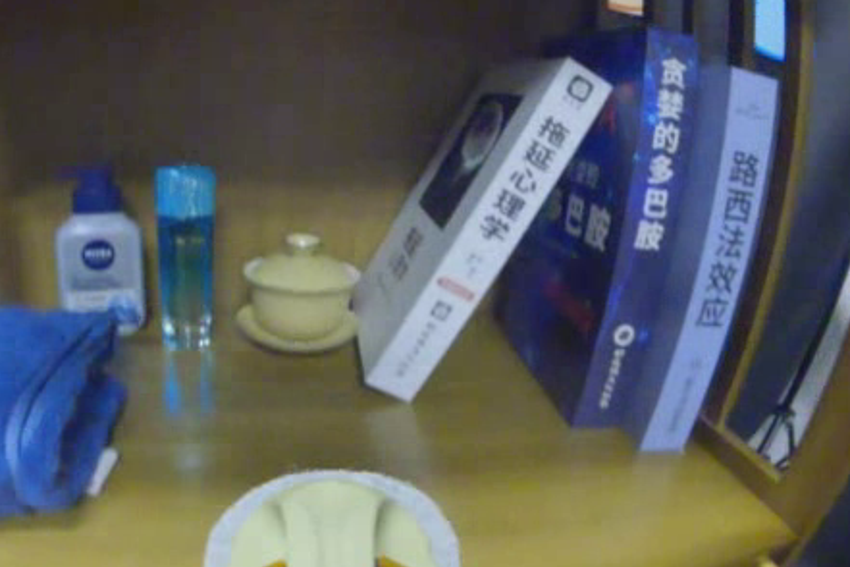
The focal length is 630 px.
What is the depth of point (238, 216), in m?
0.491
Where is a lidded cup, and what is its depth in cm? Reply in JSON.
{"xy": [301, 296], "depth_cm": 40.6}
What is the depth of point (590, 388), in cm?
35.0
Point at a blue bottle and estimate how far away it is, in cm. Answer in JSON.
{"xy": [185, 253], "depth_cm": 41.1}
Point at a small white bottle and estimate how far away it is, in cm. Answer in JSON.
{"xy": [99, 267], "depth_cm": 41.9}
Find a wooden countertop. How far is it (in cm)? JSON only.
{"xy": [575, 508], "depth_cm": 28.7}
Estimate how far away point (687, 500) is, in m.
0.289
